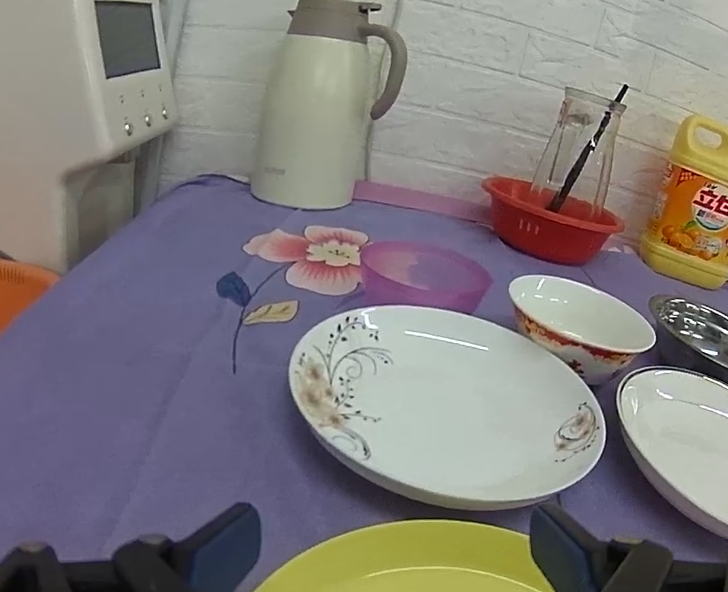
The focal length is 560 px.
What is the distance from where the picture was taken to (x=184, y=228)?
536 millimetres

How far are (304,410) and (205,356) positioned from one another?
0.107m

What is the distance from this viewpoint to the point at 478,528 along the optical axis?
215mm

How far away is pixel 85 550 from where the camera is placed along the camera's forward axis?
192mm

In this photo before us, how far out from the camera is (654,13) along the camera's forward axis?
642mm

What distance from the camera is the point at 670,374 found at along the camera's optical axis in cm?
35.6

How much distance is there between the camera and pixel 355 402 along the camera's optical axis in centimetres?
30.8

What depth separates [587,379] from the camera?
34.9cm

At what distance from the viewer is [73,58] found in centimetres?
48.3

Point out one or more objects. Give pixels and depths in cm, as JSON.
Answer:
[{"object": "yellow plate", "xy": [401, 590], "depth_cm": 20.0}]

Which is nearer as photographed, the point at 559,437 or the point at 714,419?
the point at 559,437

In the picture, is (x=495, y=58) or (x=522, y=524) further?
(x=495, y=58)

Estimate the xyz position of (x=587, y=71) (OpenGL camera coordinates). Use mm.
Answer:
(301, 326, -690)

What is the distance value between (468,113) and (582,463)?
0.584m

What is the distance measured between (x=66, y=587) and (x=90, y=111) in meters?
0.556

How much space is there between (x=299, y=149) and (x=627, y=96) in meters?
0.467

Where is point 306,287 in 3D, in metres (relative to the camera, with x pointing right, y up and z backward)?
(-0.047, 0.008, -0.448)

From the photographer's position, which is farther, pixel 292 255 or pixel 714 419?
pixel 292 255
